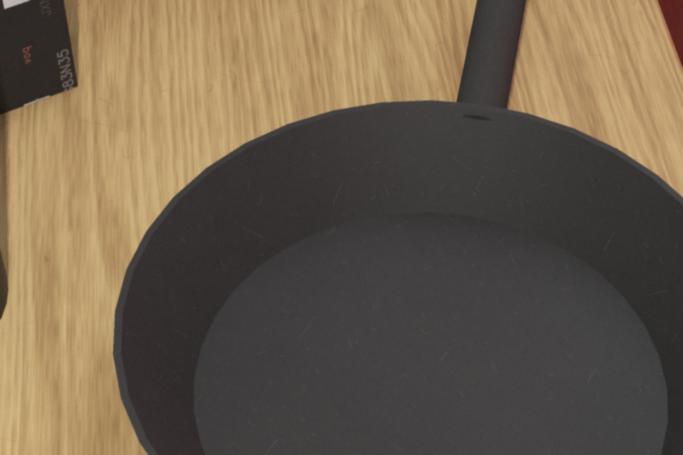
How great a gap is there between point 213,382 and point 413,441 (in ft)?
0.273

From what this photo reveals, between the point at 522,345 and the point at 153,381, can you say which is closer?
the point at 153,381

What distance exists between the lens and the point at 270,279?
672 mm

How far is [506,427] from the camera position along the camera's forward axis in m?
0.620

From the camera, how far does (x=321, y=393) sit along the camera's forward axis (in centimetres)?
63.2

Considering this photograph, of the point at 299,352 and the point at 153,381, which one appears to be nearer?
the point at 153,381

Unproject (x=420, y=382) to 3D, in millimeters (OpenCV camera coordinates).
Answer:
(31, 61, 635)

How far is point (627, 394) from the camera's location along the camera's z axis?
2.069ft

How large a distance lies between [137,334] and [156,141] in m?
0.148

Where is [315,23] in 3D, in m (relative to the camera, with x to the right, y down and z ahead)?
(-0.013, -0.100, 0.791)

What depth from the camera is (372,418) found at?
0.623 metres

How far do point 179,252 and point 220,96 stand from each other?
0.132m

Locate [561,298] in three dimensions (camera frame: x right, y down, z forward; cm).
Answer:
(9.1, 2.9, 66.4)

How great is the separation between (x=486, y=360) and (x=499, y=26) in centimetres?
15.6

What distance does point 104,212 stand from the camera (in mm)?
705

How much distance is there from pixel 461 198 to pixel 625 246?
7.5 centimetres

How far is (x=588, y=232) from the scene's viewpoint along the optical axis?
2.216 ft

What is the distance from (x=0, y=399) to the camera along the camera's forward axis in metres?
0.635

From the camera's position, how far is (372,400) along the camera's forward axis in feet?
2.064

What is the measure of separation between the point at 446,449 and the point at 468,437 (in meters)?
0.010
